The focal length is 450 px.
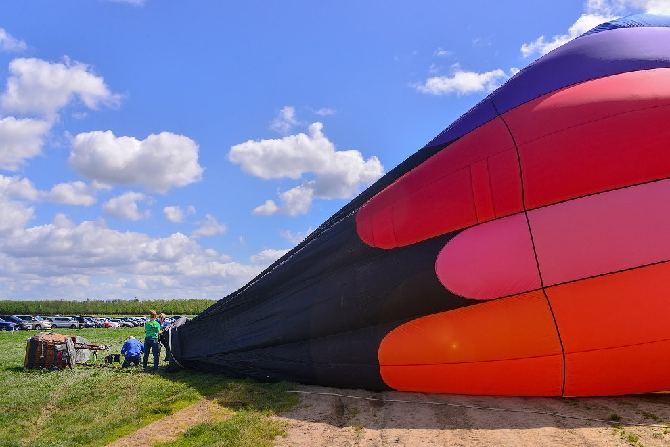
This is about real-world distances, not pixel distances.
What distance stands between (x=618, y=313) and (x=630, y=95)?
2.71 meters

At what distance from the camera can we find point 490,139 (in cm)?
618

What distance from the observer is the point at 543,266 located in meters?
5.41

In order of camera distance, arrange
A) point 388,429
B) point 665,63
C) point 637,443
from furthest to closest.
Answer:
point 665,63 → point 388,429 → point 637,443

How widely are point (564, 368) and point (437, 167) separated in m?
3.05

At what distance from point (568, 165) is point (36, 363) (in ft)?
34.3

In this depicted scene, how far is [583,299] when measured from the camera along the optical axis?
528 centimetres

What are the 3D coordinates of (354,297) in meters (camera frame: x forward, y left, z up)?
(6.72, -0.30, -1.10)

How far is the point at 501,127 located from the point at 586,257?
2073 mm

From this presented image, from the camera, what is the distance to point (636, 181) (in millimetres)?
5332

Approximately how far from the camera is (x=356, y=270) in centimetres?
685

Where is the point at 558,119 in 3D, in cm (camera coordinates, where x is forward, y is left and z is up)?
(584, -289, 134)

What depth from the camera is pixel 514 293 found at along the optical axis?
18.3ft

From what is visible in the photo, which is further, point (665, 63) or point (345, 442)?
point (665, 63)

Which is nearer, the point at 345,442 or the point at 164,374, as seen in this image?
the point at 345,442

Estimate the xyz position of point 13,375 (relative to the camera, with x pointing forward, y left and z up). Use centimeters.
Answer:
(893, 636, -300)

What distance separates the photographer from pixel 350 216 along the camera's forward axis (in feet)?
24.3

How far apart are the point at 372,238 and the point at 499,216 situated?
1882mm

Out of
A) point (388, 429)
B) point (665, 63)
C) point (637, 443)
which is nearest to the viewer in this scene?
point (637, 443)

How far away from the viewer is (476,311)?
5.80 metres

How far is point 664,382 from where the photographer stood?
5.21 metres

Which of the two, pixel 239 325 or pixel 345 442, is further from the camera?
pixel 239 325

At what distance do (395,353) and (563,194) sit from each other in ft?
9.88
